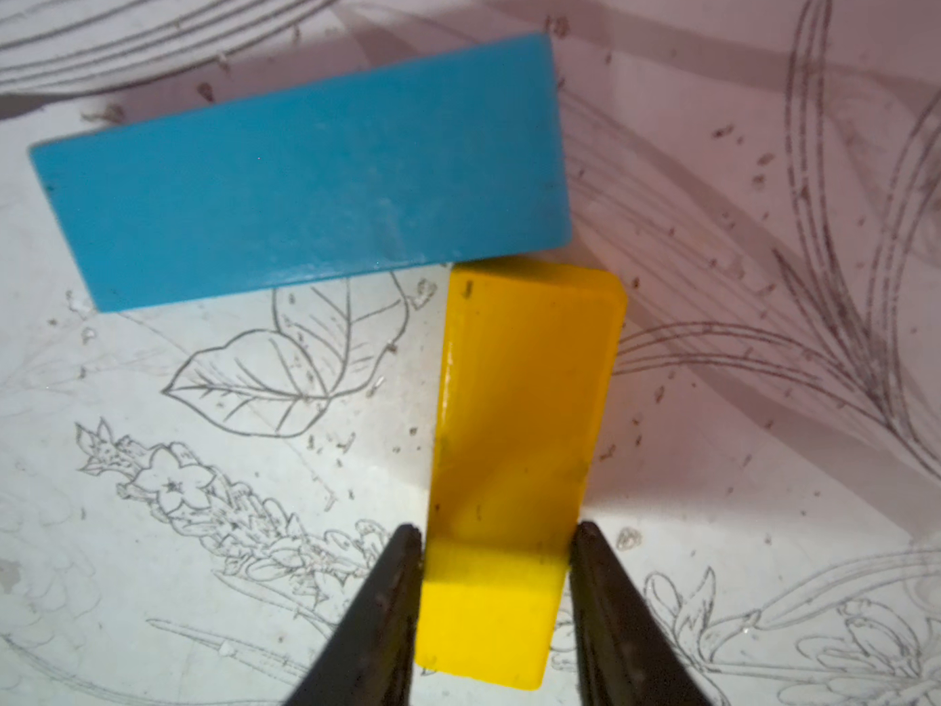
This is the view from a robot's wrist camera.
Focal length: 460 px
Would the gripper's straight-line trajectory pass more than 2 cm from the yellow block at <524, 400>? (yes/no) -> Yes.
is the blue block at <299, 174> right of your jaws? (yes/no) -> No.
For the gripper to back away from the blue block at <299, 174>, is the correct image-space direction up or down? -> Down.
